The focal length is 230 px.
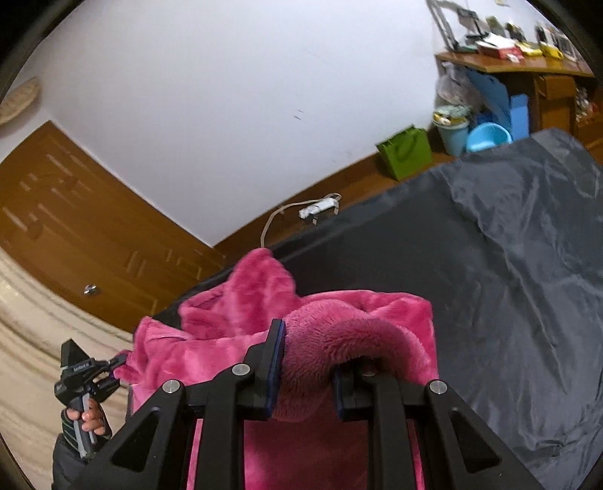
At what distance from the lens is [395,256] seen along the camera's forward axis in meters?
0.25

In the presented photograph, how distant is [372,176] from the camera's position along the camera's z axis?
141.2 centimetres

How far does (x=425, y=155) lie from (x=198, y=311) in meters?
1.41

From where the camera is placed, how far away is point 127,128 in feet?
2.94

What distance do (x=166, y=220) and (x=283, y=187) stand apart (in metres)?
0.90

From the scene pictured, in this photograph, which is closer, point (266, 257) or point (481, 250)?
point (481, 250)

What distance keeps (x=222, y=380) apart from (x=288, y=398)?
0.098ft

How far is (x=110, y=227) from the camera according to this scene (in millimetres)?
1047

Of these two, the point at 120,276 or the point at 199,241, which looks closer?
the point at 120,276

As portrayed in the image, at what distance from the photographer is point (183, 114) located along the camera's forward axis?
95.2cm

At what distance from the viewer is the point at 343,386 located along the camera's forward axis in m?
0.07

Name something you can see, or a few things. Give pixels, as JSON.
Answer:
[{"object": "wooden door", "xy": [75, 234]}]

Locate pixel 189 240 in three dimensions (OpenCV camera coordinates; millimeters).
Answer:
(-886, -172, 1645)

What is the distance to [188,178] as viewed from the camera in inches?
50.68

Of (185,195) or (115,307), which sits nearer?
(115,307)

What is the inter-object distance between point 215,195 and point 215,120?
0.53 m

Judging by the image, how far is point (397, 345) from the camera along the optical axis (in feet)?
0.25

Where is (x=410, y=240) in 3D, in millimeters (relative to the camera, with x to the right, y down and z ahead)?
(125, -25, 250)
